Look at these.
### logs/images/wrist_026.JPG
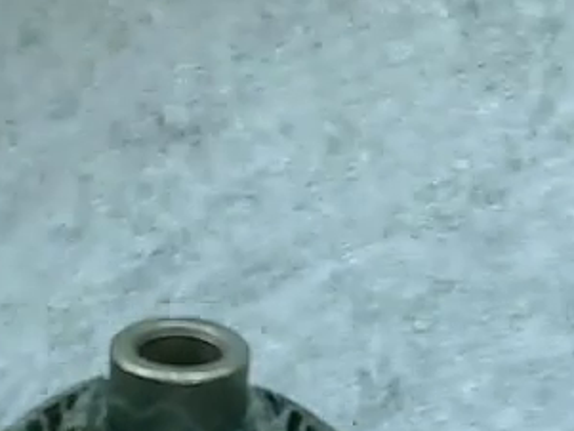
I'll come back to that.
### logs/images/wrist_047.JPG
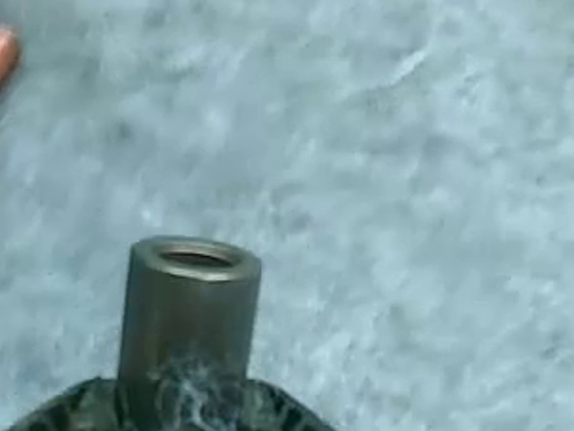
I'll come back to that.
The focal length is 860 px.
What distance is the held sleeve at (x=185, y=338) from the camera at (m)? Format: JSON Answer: {"answer_m": 0.108}
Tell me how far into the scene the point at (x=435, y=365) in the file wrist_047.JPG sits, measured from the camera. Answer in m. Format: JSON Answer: {"answer_m": 0.167}
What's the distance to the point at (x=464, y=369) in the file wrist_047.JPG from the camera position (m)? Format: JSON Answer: {"answer_m": 0.167}
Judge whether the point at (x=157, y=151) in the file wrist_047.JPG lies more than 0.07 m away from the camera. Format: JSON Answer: {"answer": true}
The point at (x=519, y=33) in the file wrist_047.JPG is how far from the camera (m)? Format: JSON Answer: {"answer_m": 0.178}
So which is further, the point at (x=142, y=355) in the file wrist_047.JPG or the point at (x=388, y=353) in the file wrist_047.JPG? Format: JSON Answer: {"answer": "point at (x=388, y=353) in the file wrist_047.JPG"}
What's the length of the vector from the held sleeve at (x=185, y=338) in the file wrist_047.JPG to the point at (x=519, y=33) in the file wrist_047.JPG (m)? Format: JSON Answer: {"answer_m": 0.106}
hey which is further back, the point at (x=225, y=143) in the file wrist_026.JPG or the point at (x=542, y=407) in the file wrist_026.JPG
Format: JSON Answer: {"answer": "point at (x=225, y=143) in the file wrist_026.JPG"}
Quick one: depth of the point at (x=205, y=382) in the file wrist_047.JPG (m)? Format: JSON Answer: {"answer_m": 0.108}
